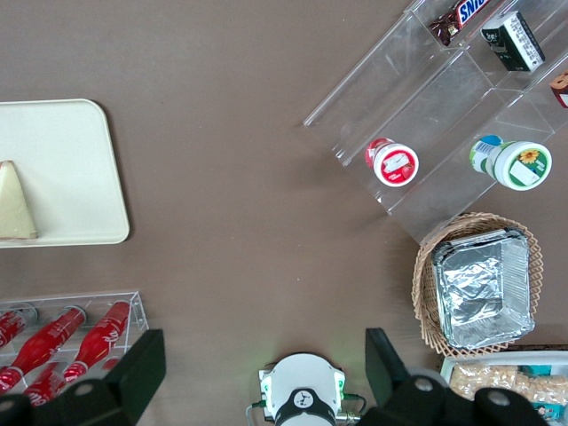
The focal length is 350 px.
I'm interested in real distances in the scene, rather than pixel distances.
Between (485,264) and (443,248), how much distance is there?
80 mm

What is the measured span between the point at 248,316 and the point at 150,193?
31.1cm

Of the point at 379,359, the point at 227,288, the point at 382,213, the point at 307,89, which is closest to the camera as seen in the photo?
the point at 379,359

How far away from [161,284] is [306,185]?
0.349 m

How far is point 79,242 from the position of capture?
66.4 centimetres

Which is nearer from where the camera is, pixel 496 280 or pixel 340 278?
pixel 496 280

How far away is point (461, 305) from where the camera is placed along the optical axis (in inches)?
24.05

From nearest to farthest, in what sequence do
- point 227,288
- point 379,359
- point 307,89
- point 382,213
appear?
1. point 379,359
2. point 307,89
3. point 382,213
4. point 227,288

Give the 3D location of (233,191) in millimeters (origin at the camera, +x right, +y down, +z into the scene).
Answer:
(-99, -34, 630)

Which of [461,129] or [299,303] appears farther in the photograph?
[299,303]

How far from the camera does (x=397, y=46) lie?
21.68 inches

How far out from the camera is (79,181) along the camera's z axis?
24.58 inches

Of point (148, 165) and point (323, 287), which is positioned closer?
point (148, 165)

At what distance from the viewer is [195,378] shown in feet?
2.555

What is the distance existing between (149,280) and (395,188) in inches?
19.49

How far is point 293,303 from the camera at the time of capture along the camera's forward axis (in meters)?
0.712

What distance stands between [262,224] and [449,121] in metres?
0.368

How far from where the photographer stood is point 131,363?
0.386 ft

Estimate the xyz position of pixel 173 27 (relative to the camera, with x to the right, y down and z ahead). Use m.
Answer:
(-0.178, -0.281, 0.545)

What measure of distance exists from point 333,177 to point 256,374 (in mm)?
468

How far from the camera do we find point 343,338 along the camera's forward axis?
2.439 feet

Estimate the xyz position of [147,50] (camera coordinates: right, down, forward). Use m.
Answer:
(-0.222, -0.251, 0.555)

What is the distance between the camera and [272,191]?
2.066 feet
